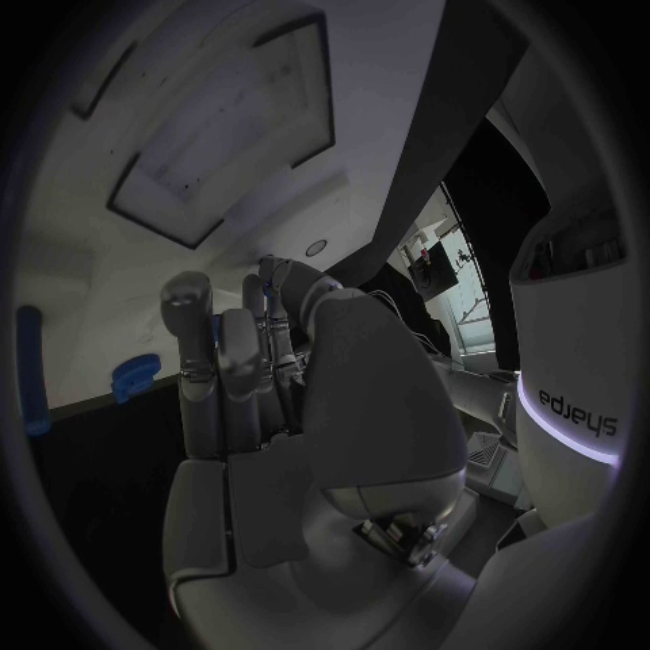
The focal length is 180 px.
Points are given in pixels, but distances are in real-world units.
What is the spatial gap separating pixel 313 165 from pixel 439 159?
0.15 m

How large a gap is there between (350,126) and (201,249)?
9.5 cm

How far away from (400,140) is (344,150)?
0.05 meters

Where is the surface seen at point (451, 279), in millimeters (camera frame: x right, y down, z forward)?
(1200, -327, 1392)

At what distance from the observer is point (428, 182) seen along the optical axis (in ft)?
0.56

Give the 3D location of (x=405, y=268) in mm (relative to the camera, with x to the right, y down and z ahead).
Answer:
(828, -431, 1622)

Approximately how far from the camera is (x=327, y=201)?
113 mm

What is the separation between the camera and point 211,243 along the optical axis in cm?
8.9

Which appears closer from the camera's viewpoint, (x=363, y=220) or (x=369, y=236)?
(x=363, y=220)

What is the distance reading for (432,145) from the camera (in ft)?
0.36

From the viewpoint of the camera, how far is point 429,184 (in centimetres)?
17.9

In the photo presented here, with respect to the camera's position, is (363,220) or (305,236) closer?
(305,236)

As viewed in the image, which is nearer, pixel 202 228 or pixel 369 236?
pixel 202 228

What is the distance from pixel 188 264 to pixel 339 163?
10.1 cm

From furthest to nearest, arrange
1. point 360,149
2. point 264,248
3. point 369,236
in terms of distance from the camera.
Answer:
point 369,236 → point 264,248 → point 360,149

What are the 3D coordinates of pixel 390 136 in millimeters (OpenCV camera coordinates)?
(44, -93, 85)

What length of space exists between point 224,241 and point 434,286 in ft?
6.18

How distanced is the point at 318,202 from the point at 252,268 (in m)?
0.07

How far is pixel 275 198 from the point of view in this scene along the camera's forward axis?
8.8 cm

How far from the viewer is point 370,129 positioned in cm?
7.6

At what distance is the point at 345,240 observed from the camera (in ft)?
0.66

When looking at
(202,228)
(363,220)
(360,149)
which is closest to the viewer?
(202,228)

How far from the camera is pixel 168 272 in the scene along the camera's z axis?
83 millimetres
